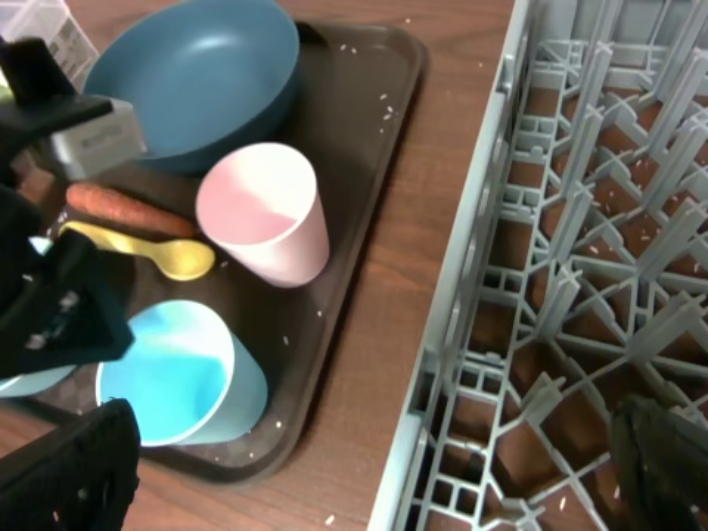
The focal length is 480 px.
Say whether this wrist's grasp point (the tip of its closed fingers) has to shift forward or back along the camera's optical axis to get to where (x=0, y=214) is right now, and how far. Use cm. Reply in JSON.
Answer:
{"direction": "forward", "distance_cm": 8.8}

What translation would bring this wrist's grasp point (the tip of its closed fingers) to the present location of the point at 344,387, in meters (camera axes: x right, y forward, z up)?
(-0.008, 0.220, -0.046)

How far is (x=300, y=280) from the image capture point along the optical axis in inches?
13.49

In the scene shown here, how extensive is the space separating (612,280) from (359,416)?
184 mm

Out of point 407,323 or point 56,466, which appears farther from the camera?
point 407,323

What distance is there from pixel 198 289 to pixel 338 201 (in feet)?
0.418

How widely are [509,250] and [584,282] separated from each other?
55 millimetres

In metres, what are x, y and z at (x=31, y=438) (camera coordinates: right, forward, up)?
(-0.229, 0.342, -0.123)

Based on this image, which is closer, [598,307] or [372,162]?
[598,307]

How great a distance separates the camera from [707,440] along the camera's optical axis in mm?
72

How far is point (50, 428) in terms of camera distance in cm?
33.2

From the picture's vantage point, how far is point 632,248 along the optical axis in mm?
312

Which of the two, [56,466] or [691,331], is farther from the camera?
[691,331]

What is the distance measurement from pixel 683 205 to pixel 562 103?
168 mm

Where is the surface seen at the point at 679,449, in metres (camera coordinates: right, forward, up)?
(0.051, 0.074, -0.029)

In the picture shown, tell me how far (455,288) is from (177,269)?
9.12 inches

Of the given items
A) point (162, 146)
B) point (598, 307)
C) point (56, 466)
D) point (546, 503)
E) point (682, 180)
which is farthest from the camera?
point (162, 146)

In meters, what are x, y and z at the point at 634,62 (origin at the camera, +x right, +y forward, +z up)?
(0.225, 0.374, 0.163)

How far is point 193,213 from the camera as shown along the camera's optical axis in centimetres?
40.2

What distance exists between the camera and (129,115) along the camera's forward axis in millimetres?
231

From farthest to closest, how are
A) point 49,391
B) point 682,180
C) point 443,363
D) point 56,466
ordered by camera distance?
point 49,391
point 682,180
point 443,363
point 56,466

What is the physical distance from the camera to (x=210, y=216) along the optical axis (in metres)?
0.298

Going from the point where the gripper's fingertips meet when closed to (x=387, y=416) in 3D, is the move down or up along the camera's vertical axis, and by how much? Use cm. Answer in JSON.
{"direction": "down", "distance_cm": 6.1}

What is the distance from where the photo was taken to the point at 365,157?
0.395 meters

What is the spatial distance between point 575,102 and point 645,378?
0.216 metres

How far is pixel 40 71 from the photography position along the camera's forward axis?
0.754 ft

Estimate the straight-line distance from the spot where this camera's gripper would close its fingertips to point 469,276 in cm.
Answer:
18.0
